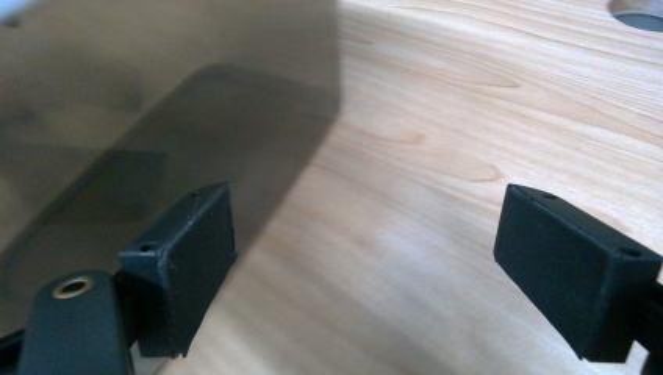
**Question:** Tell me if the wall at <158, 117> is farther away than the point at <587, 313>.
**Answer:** yes

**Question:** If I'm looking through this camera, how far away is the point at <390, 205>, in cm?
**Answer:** 16 cm

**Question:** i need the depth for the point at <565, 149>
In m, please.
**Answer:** 0.16 m

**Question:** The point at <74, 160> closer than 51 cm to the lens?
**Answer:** yes

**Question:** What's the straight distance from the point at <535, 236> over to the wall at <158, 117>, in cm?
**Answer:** 22 cm

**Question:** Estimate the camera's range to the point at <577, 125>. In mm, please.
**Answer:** 169 mm

